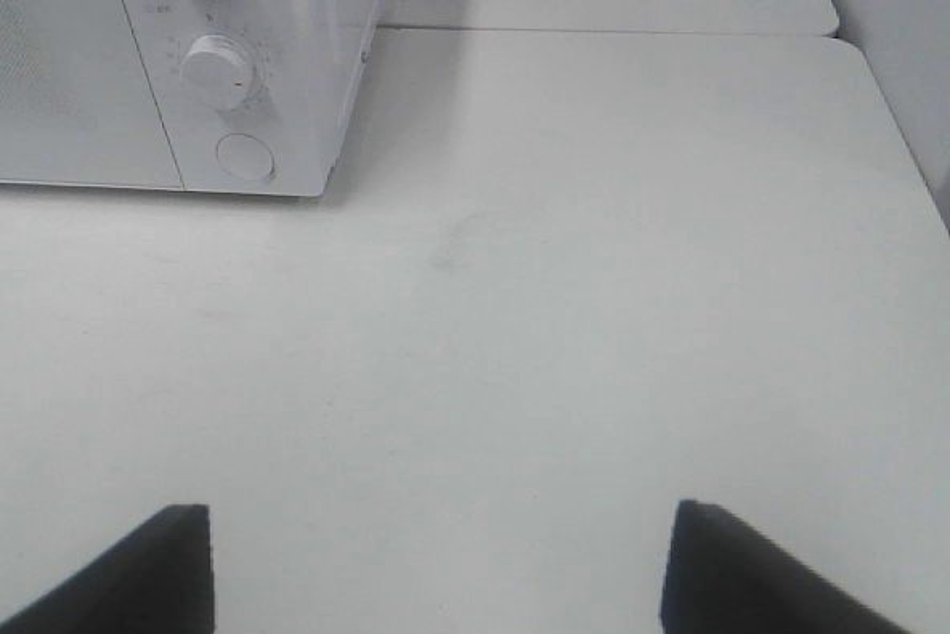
To move the microwave at (159, 95) farther from the middle of the picture, which way would it have to go, left or right?
left
On which side should I place a label so it sits over the round button at (246, 156), right or left?
left
If a wipe transition reveals the image starting from the right edge, is the gripper revealed before or after the round button at (246, 156)?
before
